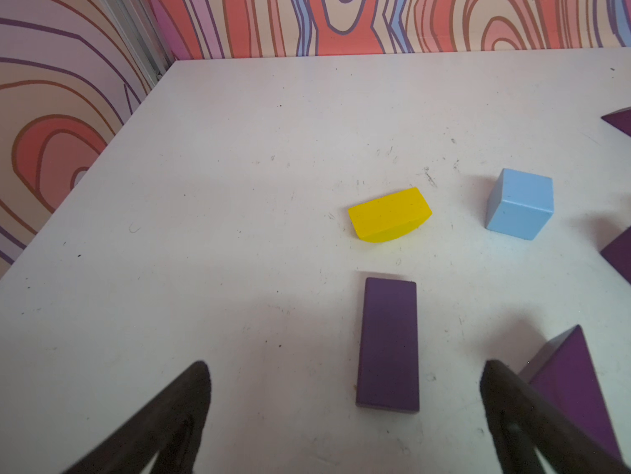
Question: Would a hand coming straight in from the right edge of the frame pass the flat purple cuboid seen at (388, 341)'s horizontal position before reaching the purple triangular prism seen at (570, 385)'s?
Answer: no

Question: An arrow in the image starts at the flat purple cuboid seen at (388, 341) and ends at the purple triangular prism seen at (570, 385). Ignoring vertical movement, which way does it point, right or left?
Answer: right

